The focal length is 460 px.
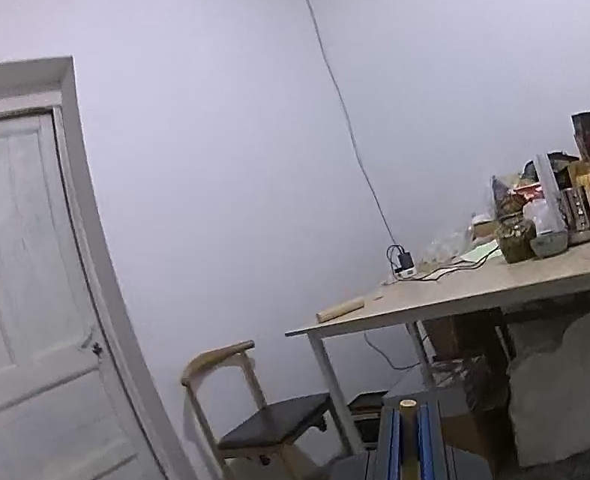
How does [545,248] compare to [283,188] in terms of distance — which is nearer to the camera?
[545,248]

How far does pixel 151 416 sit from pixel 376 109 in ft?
6.736

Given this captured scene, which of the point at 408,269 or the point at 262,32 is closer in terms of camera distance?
the point at 408,269

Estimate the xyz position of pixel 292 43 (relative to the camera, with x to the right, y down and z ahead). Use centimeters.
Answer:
(-7.2, -122.5, 271.0)

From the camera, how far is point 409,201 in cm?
260.9

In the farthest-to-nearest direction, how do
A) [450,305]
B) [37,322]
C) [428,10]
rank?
1. [428,10]
2. [37,322]
3. [450,305]

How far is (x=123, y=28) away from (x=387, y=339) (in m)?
2.055

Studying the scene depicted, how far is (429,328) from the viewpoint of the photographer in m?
1.966

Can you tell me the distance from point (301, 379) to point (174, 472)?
728 millimetres

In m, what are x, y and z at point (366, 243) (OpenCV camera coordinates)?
(0.413, 0.019, 2.646)

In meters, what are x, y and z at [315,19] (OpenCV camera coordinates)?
(0.068, -1.498, 2.902)

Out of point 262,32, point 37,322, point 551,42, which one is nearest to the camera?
point 37,322

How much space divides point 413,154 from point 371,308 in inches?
57.28

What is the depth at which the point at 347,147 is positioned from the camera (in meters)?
2.784

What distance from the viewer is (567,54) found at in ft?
5.958

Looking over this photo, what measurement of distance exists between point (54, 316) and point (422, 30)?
2.315m

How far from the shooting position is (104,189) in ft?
5.655

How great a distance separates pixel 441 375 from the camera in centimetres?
145.3

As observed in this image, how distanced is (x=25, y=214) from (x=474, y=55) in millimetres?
2254

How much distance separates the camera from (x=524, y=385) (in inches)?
50.43

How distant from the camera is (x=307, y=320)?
218.5 centimetres

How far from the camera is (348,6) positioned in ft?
8.832

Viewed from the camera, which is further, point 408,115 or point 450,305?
point 408,115
